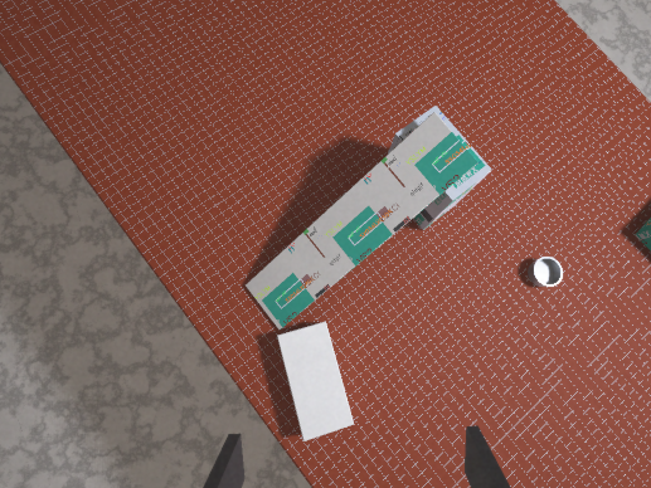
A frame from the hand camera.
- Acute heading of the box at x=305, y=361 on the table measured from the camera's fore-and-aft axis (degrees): 20 deg
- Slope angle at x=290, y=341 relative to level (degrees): 0 deg
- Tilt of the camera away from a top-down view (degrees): 14 deg
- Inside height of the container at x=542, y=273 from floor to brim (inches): 0.4 inches
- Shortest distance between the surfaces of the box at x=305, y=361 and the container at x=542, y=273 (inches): 8.4 inches
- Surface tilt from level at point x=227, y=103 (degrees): 0 deg
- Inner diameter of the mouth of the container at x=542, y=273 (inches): 1.1 inches
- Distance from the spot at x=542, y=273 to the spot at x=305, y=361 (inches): 10.0 inches
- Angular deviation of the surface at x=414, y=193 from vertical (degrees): 63 deg
